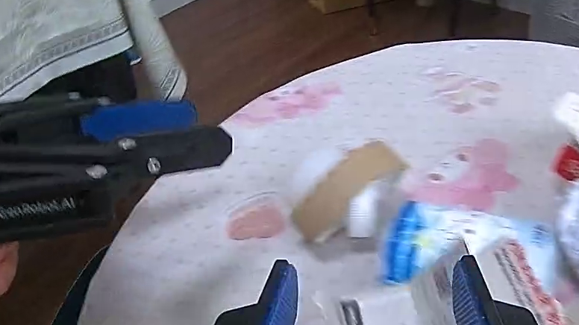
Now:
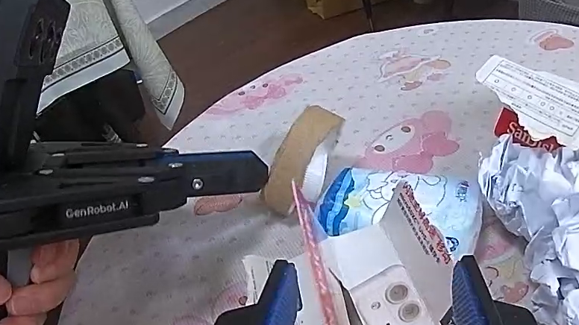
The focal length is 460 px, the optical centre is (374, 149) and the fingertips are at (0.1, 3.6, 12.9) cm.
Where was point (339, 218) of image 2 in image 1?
[411, 259]
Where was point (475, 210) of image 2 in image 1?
[550, 257]
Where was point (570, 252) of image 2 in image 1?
out of view
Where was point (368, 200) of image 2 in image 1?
[439, 240]
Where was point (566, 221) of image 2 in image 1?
out of view
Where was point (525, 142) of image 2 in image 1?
out of view
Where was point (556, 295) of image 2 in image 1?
out of view
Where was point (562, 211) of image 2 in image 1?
out of view
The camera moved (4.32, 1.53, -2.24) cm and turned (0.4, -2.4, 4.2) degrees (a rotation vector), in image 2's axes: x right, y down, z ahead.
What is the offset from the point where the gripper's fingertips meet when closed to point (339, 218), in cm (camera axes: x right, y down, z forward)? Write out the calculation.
In image 1: (411, 259)
Lens distortion: small
Without the rotation = (411, 259) rotated by (-0.4, 2.4, -4.2) degrees = (439, 259)
Parallax in x = 439 - 339 = 100 px
Pixels from centre = 439 - 374 = 65 px
Depth = (focal length · move right - pixels from centre · move ahead) / parallax = (460 · 4.32 - 65 · (-2.24)) / 100 = (1987.2 - (-145.6)) / 100 = 2132.8 / 100 = 21.3 cm
Right of the camera = (x - centre x) · depth / focal length = (339 - 374) · 21.3 / 460 = -1.6 cm
Down from the camera = (y - centre y) · depth / focal length = (218 - 149) · 21.3 / 460 = 3.2 cm
Offset = (right, down, depth) - fingertips = (-1.6, 3.2, 21.3) - (0.1, 3.6, 12.9) = (-1.7, -0.4, 8.4) cm
Between the fingers? no
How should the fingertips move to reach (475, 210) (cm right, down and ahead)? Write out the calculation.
In image 1: (550, 257)
Lens distortion: too large to triangulate
Depth by eye ≈ 20.7 cm
Right of the camera ≈ 4.7 cm
Down from the camera ≈ 2.8 cm
Offset = (right, down, depth) - fingertips = (4.7, 2.8, 20.7) - (0.1, 3.6, 12.9) = (4.6, -0.8, 7.8) cm
Between the fingers? no
